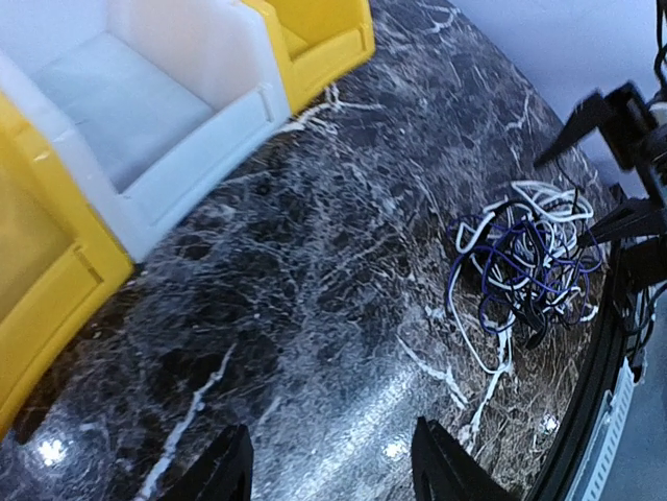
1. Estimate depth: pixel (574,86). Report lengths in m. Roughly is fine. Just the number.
0.46
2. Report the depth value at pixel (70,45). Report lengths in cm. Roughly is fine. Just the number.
18
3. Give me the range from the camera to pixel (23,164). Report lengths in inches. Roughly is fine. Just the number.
4
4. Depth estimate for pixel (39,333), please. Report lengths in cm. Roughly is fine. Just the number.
11
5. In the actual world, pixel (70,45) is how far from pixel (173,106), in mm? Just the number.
104
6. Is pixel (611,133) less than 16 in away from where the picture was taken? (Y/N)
Y
